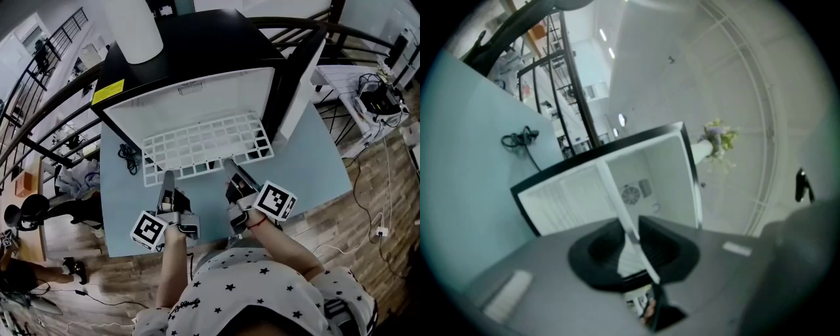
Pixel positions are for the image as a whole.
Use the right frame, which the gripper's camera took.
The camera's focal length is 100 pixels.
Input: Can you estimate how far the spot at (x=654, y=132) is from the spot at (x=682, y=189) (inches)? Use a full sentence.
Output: The distance of the spot at (x=682, y=189) from the spot at (x=654, y=132) is about 7.6 inches.
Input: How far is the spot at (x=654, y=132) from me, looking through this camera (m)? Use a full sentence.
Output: The estimated depth of the spot at (x=654, y=132) from the camera is 0.205 meters.
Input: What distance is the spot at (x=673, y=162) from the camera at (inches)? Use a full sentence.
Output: The z-distance from the camera to the spot at (x=673, y=162) is 10.9 inches.
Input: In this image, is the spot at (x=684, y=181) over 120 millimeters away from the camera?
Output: yes
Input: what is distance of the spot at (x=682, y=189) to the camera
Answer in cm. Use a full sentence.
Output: Measured from the camera, the spot at (x=682, y=189) is 28.2 centimeters away.
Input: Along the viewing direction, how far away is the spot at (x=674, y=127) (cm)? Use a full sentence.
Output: Seen from the camera, the spot at (x=674, y=127) lies at a depth of 21.6 centimeters.
